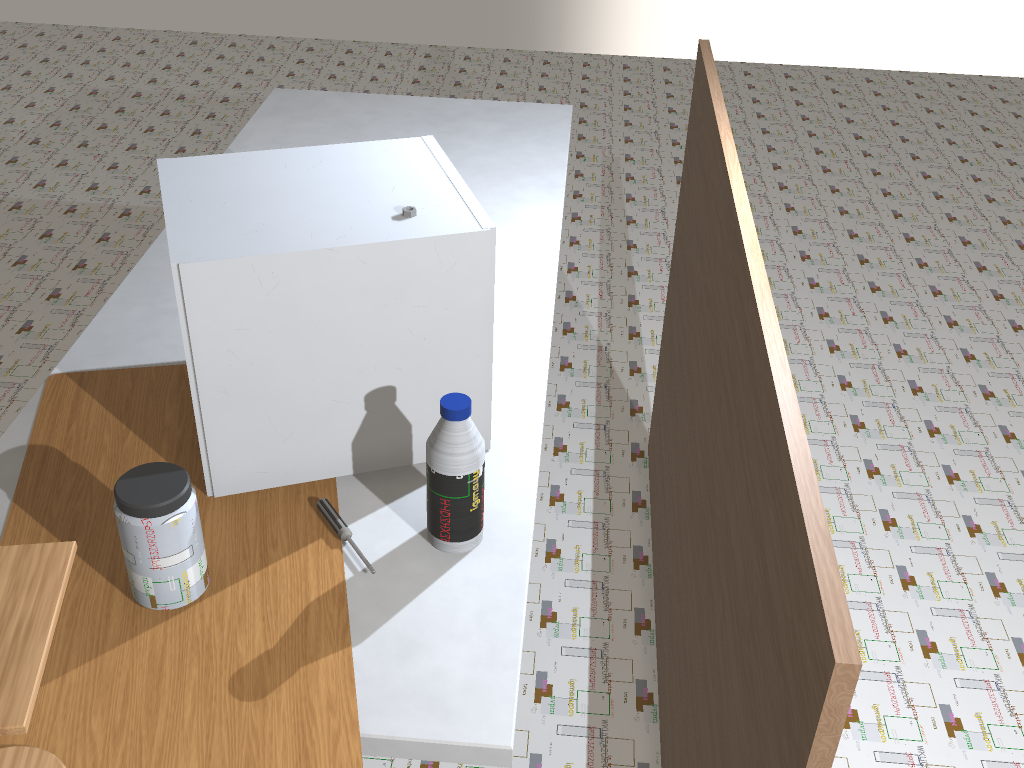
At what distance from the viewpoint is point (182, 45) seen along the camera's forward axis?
5271 millimetres

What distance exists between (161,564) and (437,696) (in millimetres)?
278

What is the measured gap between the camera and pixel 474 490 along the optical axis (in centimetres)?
108.0

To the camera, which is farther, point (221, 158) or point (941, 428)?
point (941, 428)

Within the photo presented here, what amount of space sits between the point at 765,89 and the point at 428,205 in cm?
421.1

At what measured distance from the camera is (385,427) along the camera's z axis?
1194 mm

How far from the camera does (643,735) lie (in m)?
1.986

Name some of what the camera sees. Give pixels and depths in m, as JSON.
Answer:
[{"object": "bottle", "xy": [455, 478], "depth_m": 1.062}]

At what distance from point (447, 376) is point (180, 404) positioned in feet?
1.163

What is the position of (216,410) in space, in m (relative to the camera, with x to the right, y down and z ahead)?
(-0.300, 0.027, 1.117)

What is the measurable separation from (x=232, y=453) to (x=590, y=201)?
9.566ft

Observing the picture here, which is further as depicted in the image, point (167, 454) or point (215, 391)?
point (167, 454)

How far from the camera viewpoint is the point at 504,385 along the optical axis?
137.5 cm

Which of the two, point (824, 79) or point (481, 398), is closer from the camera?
point (481, 398)

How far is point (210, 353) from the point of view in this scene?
1.080 metres

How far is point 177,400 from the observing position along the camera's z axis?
1.322 metres

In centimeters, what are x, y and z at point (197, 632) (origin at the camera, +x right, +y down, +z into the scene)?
(-29.0, 22.9, 101.4)

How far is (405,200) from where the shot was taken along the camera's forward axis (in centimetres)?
115.3
